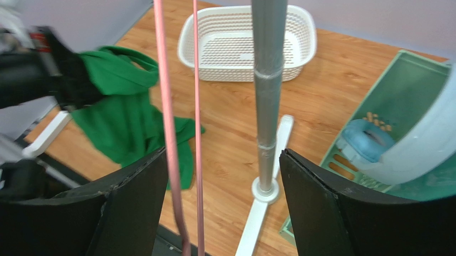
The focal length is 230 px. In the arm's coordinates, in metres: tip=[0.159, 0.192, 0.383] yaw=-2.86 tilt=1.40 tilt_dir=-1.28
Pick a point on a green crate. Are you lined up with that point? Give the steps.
Green crate: pixel (403, 93)
Going straight down, the gripper lands at: (240, 225)
Offset right in the picture ≈ 0.255 m
Offset up in the picture ≈ 0.154 m
Picture right, in the arm's axes = (cos(yaw), sin(yaw)) = (cos(-2.86), sin(-2.86)) = (-0.961, -0.278)
Picture up, in the arm's axes = (-sin(yaw), cos(yaw)) = (0.278, -0.961)
Move = offset right × picture right + offset up × picture up = 0.255 × (-0.961, -0.278) + 0.154 × (0.278, -0.961) = (-0.202, -0.219) m
New position = tip + move = (0.159, 0.192) + (-0.202, -0.219) = (-0.043, -0.027) m
Length of the move = √((-0.202)² + (-0.219)²) = 0.298 m
Lined up (within 0.02 m)? 0.298 ≥ 0.02, so no
